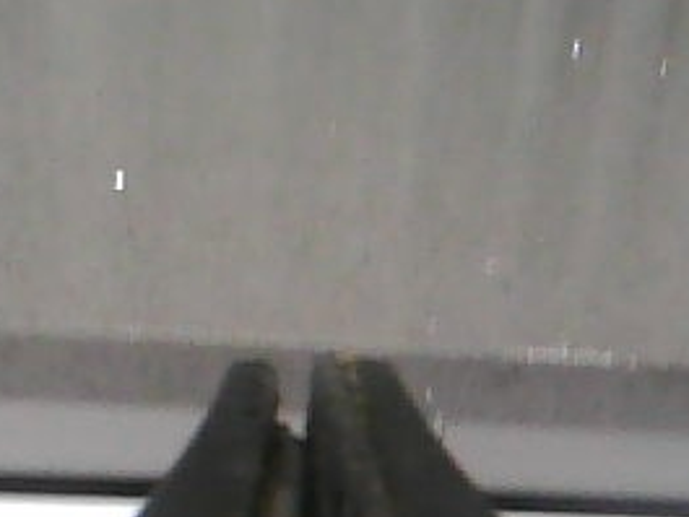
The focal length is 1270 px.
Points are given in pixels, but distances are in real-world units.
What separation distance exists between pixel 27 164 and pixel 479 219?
0.25m

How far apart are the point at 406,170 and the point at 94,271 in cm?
20.9

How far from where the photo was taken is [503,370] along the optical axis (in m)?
0.56

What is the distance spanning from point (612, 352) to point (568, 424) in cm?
4.0

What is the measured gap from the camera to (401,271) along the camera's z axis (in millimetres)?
620

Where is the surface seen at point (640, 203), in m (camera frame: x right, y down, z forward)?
(0.165, -0.031, 0.713)

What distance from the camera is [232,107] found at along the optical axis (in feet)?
2.58

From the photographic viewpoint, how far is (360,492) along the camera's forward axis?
9.8 cm

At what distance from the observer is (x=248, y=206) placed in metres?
0.67

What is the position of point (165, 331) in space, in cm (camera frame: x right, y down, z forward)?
(-7.8, 3.1, 55.3)

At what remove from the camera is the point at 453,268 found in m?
0.63

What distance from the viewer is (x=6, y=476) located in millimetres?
591

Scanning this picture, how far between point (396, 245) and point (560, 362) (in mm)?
117

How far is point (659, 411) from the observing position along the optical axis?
0.58 m

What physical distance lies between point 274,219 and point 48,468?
166 mm

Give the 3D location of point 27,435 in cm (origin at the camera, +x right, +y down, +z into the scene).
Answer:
(-14.2, 7.9, 57.8)

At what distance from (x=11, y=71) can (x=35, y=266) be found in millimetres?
262

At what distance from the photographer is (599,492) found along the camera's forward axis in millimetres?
613
